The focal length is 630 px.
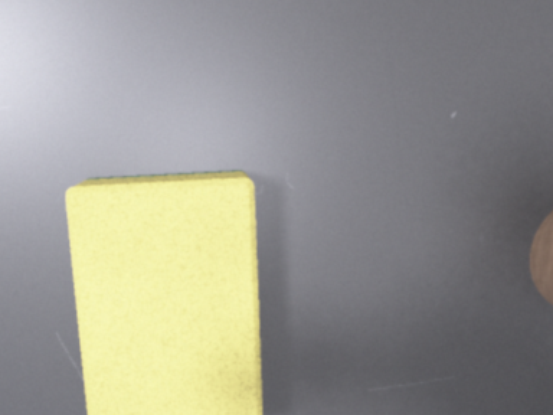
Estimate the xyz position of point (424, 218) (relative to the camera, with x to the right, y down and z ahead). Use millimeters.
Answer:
(59, 5, 262)

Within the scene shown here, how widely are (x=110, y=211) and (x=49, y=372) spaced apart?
0.289 feet

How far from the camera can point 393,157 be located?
0.257 m

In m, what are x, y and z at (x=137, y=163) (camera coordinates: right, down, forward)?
(-0.055, -0.017, 0.246)

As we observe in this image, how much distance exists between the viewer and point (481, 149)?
26.1 centimetres

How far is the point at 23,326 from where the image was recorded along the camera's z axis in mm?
250

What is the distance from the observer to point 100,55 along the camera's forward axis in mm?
239

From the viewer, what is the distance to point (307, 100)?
250 mm

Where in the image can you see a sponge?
(167, 309)

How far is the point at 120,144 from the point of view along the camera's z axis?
0.802 feet

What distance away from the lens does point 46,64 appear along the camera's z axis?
0.237 m

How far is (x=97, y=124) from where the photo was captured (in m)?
0.242
